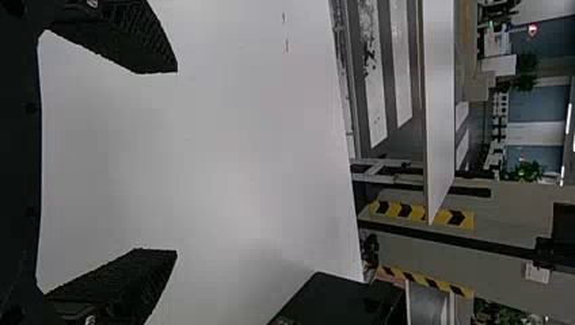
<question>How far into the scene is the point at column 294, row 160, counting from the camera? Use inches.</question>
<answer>17.7</answer>
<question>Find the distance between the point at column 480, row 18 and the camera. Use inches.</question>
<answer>294.7</answer>
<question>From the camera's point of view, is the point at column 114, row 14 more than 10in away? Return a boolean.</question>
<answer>False</answer>
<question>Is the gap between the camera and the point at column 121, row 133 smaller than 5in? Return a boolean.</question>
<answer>False</answer>
